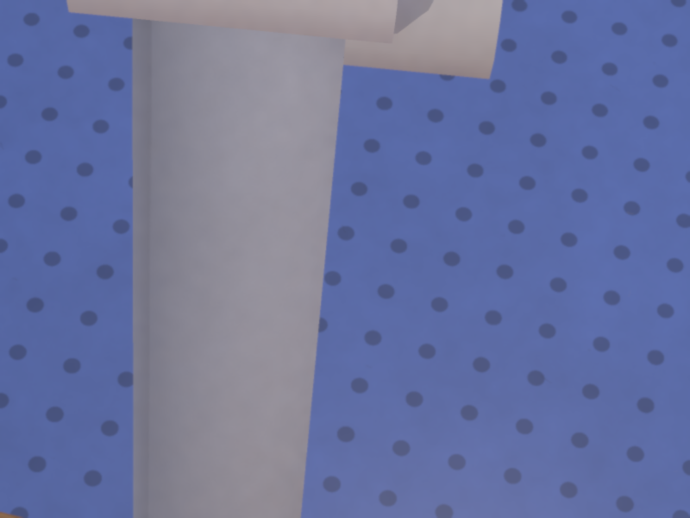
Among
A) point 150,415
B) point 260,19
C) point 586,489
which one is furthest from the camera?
point 586,489

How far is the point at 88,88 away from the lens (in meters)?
2.320

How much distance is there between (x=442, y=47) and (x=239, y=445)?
0.134m

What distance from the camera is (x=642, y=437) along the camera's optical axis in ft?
7.092

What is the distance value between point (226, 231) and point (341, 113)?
5.652 ft

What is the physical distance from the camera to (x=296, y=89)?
1.872 feet

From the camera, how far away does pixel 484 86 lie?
2346 mm

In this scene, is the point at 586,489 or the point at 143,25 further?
the point at 586,489

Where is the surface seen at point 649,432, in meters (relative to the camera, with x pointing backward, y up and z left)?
(-2.164, -0.155, -0.270)

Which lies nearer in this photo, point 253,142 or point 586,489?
point 253,142

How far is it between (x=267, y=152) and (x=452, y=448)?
1.578 m

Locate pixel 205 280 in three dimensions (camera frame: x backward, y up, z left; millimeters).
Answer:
(-620, -5, 36)

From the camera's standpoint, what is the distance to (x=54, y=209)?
2249 millimetres

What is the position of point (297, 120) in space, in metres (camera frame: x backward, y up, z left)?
(-0.580, 0.033, 0.011)

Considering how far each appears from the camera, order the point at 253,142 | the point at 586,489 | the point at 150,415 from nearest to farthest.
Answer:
the point at 253,142 → the point at 150,415 → the point at 586,489

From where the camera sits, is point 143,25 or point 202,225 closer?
point 143,25

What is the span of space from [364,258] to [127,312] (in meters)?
0.224

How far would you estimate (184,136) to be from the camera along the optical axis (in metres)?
0.581

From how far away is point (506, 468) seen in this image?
213.9cm

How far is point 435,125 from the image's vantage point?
2.320 meters

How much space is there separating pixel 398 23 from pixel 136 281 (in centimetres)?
11.4

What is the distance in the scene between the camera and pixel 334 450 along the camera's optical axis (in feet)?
7.016

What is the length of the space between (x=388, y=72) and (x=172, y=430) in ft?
5.546
